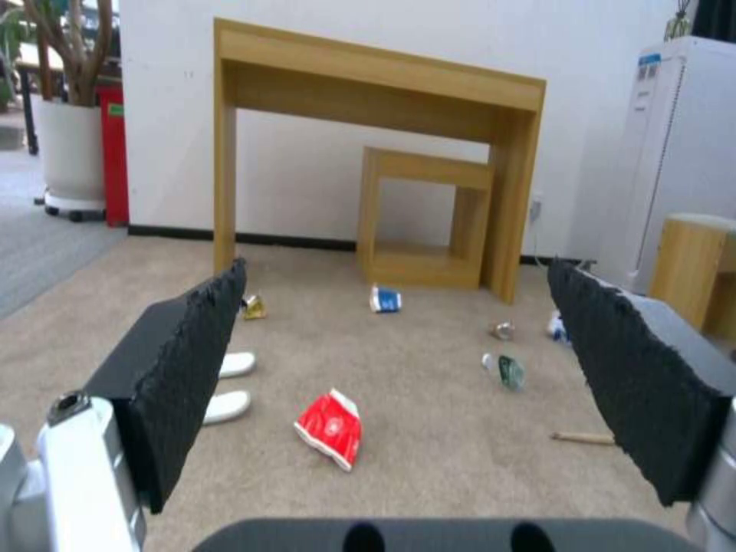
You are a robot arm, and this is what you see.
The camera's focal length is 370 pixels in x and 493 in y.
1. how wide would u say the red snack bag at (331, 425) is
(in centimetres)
About 13.9 cm
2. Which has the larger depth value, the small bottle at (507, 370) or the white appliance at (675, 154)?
The white appliance
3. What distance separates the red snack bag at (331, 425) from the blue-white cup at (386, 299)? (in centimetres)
About 70.2 cm
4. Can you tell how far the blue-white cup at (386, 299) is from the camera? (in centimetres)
About 148.0 cm
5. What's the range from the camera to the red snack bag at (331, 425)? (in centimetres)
About 81.8 cm
